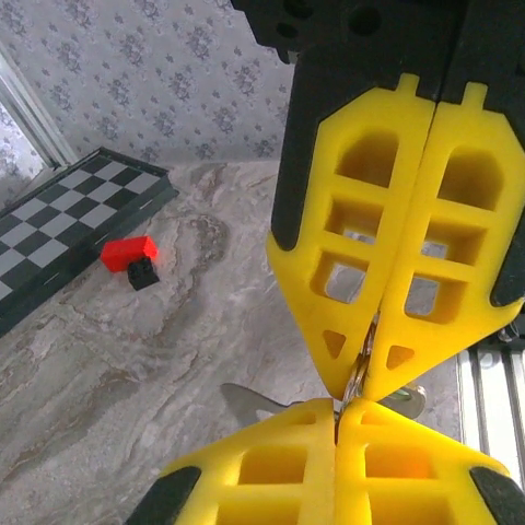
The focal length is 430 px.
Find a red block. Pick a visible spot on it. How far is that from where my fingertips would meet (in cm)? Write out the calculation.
Where the fingertips would meet: at (332, 424), depth ≈ 9.3 cm
Red block: at (120, 252), depth ≈ 54.7 cm
Forward = object depth - fingertip depth = 54.7 - 9.3 = 45.4 cm
Right of the fingertips ≈ -26.5 cm
Down from the fingertips ≈ -4.9 cm
Total distance = sqrt(forward^2 + right^2 + down^2) = sqrt(45.4^2 + (-26.5)^2 + (-4.9)^2) = 52.8 cm
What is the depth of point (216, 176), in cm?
68.6
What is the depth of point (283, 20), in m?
0.094
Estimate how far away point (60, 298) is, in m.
0.545
